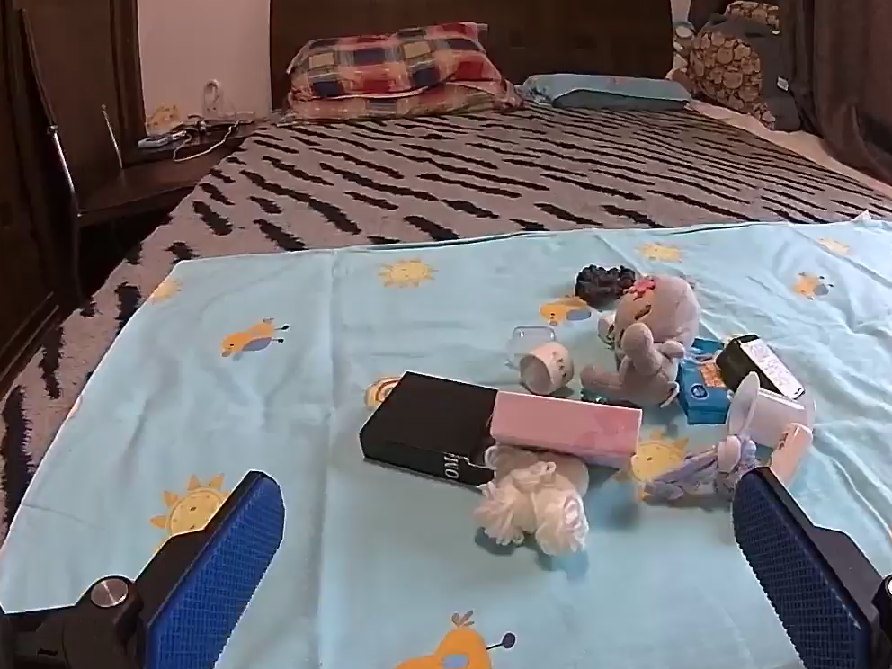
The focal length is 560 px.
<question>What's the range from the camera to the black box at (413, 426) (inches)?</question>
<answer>It's about 12.7 inches away.</answer>
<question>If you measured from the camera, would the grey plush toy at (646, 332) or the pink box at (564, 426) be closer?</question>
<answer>The pink box, by the look of it.</answer>
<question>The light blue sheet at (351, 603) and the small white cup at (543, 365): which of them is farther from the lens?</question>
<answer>I think the small white cup.</answer>
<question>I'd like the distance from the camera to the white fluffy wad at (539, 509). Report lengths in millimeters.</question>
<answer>Approximately 262 millimeters.</answer>
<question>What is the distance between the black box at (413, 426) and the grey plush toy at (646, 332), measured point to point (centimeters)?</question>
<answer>Estimated: 15.4 centimeters.</answer>
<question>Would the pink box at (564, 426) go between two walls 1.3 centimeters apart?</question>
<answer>no</answer>
